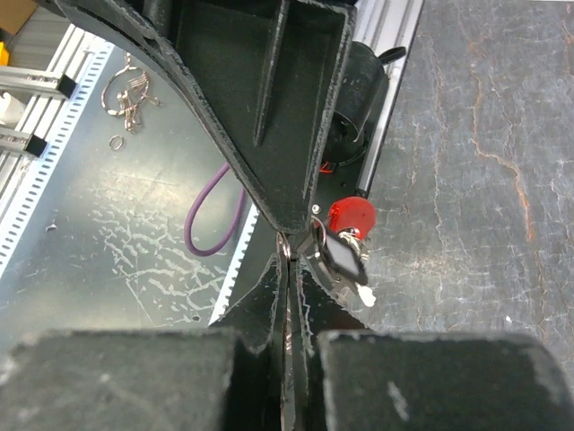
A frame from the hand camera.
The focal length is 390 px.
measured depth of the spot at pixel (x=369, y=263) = 0.41 metres.
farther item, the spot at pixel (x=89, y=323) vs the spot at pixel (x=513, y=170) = The spot at pixel (x=89, y=323).
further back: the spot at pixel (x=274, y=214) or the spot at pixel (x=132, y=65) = The spot at pixel (x=132, y=65).
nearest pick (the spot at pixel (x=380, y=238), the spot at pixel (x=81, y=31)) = The spot at pixel (x=380, y=238).
